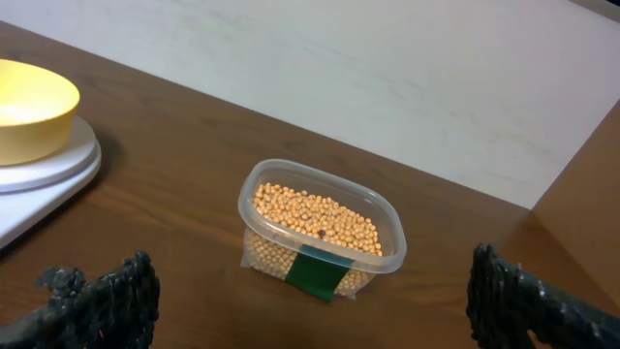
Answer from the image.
How much farther from the camera is the spot at [541, 200] than the spot at [413, 225] (centimetres)? Number only.
Answer:
23.0
How much farther from the camera is the spot at [69, 89] than the spot at [25, 178] (centimetres)? Number only.
Answer:
4.5
How much farther from the camera is the spot at [409, 93] than the spot at [121, 107] (centimetres)? Number only.
Answer:
12.8
